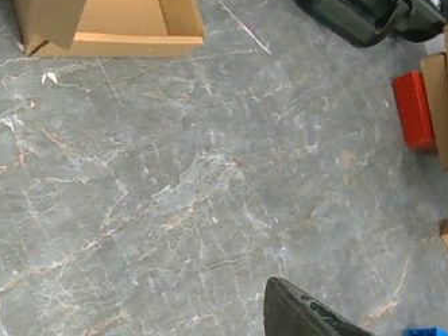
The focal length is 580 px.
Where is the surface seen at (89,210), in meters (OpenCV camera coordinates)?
(-0.085, 0.027, 0.358)

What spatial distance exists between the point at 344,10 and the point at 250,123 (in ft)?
0.654

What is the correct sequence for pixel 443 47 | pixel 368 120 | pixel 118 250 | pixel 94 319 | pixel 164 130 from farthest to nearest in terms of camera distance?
1. pixel 443 47
2. pixel 368 120
3. pixel 164 130
4. pixel 118 250
5. pixel 94 319

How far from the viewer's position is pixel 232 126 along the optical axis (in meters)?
0.485

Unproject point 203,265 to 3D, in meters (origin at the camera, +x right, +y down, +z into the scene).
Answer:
(-0.016, 0.070, 0.417)

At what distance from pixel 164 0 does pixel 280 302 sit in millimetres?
364

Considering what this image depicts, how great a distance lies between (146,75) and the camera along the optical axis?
428 mm

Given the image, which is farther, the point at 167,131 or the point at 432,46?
the point at 432,46

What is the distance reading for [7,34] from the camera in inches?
13.80

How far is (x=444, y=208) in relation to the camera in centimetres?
73.1

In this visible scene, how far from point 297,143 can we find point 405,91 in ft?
0.723

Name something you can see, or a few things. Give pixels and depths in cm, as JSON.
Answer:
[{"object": "bare table", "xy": [128, 288], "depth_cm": 36.5}]

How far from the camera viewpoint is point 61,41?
0.335m

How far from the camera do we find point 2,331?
0.295 meters

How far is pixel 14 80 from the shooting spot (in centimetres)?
34.5

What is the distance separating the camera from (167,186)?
41.4 centimetres

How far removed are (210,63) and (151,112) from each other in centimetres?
8.7

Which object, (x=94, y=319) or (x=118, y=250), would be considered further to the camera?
(x=118, y=250)
